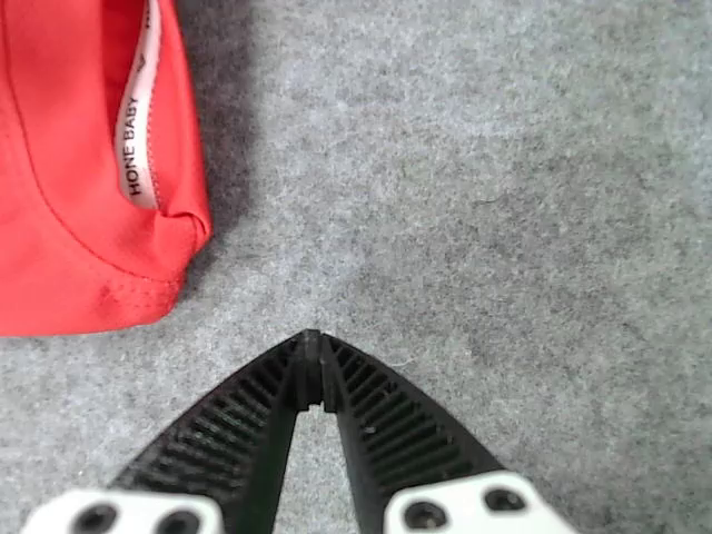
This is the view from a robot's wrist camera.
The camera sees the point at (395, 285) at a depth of 148 millimeters.
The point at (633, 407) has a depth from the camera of 144 millimeters.
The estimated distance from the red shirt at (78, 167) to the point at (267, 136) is 51 millimeters.
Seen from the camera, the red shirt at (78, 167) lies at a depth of 131 millimeters.
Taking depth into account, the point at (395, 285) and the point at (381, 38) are 71 millimeters apart.
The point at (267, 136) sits 148 millimeters from the camera.
